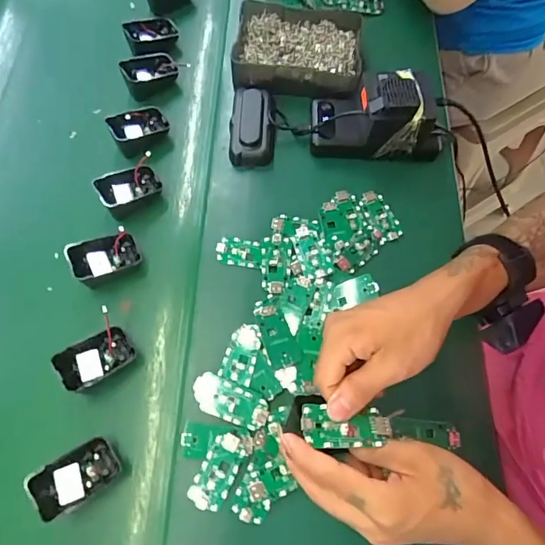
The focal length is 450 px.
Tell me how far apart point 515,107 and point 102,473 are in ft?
3.129

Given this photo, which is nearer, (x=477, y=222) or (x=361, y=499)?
(x=361, y=499)

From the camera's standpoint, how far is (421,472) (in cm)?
30.7

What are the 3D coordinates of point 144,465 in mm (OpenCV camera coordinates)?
(-117, 177, 415)

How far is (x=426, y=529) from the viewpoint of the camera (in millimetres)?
294

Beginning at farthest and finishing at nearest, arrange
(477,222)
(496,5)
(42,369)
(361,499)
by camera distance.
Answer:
(477,222) → (42,369) → (496,5) → (361,499)

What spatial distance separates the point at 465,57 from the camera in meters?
0.722

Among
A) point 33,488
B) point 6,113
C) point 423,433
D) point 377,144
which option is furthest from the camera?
point 6,113

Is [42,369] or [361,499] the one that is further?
[42,369]

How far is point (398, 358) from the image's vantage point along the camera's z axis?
315 mm

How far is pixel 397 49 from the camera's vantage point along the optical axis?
2.054 ft

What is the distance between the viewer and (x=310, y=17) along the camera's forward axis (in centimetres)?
59.5

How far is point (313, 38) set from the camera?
1.935ft

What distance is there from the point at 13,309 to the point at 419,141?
0.829 metres

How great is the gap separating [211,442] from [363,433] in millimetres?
152

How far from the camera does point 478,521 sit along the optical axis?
11.70 inches

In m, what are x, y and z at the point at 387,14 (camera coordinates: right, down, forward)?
(0.170, -0.380, 0.659)

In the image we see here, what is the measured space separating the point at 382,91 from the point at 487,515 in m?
0.405

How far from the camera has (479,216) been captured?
4.045 ft

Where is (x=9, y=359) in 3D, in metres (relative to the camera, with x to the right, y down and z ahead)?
(-0.530, 0.174, 0.912)

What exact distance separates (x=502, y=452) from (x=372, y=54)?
533mm

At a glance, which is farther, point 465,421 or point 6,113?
point 6,113

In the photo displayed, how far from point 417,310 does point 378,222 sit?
0.205 m
